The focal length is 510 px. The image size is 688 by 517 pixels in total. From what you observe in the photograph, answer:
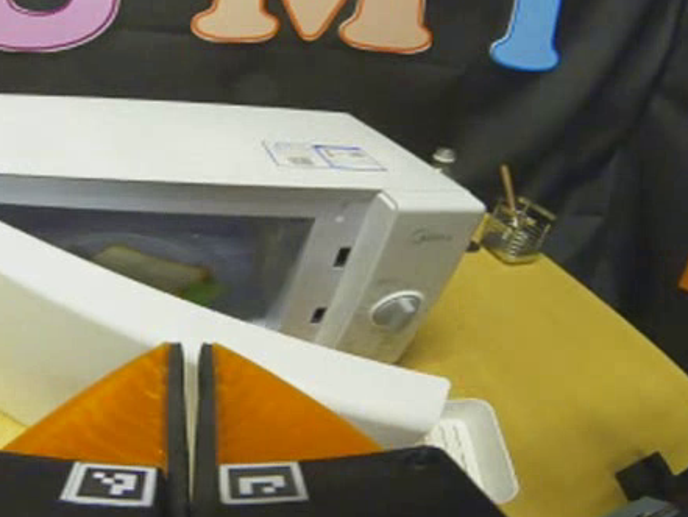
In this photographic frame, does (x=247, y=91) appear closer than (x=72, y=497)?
No

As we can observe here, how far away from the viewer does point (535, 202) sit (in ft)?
2.886

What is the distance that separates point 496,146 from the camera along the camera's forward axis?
81.1 cm

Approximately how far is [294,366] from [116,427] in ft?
0.250

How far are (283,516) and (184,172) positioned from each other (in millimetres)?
248

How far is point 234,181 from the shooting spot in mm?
297

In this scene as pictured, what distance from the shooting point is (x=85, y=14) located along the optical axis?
0.507m

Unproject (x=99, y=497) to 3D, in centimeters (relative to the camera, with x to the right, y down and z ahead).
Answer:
(-3.7, 4.9, 7.0)

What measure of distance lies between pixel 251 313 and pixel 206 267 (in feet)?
0.216

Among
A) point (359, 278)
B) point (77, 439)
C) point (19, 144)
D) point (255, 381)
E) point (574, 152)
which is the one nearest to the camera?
point (77, 439)

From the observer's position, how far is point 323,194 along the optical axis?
0.331 meters

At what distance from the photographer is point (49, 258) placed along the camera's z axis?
18.6 cm

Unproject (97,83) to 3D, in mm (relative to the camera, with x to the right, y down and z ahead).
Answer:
(-329, -268, 574)

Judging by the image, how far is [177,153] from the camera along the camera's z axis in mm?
304

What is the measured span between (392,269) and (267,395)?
250 mm

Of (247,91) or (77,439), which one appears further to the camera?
(247,91)

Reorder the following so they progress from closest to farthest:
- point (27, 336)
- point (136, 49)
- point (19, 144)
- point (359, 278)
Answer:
point (27, 336)
point (19, 144)
point (359, 278)
point (136, 49)

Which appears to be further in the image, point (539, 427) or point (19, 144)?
point (539, 427)

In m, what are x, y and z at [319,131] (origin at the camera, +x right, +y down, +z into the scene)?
(-0.020, -0.127, 0.432)

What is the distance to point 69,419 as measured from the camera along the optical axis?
0.332 ft

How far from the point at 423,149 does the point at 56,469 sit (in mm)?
788

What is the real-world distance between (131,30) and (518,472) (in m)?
0.731

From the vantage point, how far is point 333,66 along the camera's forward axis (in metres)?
0.669
